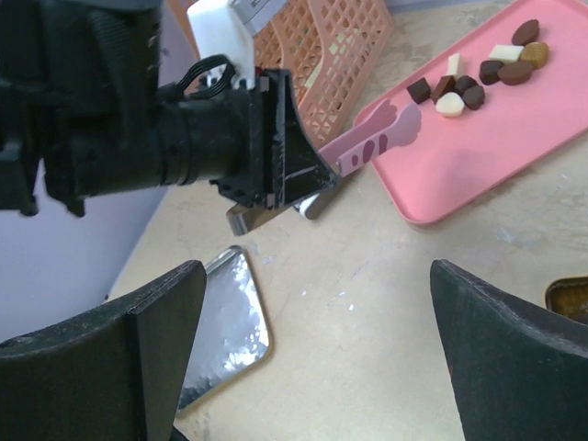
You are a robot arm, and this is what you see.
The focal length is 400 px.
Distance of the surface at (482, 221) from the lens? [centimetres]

41.0

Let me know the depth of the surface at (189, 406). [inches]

20.6

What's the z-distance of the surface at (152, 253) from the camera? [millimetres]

734

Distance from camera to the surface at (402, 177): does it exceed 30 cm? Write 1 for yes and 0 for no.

1

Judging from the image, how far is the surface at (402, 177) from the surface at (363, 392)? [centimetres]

25.4

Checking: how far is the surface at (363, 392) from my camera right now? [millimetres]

404

